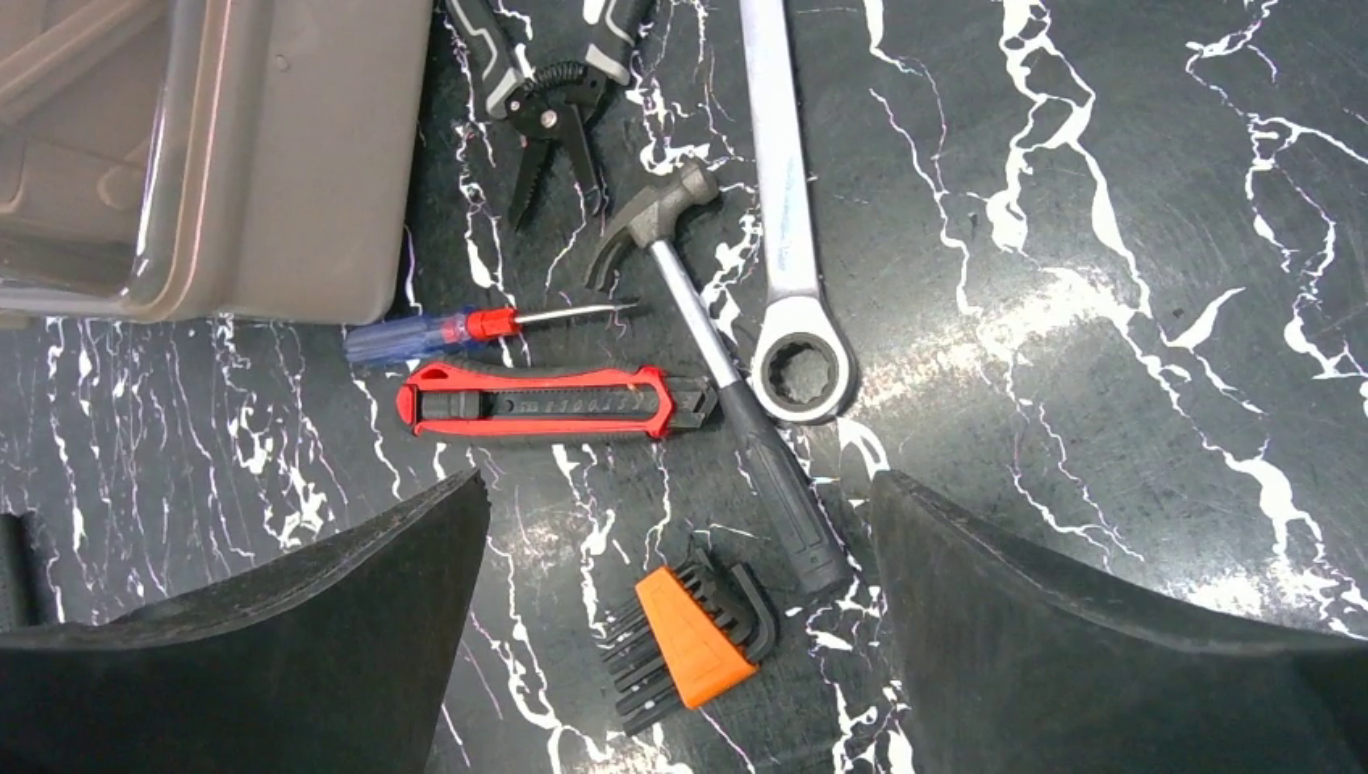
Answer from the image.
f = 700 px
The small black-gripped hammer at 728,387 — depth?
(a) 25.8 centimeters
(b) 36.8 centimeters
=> (a)
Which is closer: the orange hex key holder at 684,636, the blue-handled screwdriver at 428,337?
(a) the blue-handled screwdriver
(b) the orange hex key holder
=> (b)
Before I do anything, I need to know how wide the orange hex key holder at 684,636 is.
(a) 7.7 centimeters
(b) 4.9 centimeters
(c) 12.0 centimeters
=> (b)
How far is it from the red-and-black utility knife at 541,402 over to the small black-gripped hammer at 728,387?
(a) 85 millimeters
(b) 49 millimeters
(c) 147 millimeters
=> (a)
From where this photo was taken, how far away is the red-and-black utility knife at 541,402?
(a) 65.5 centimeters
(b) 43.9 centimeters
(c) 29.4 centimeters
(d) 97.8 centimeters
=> (c)
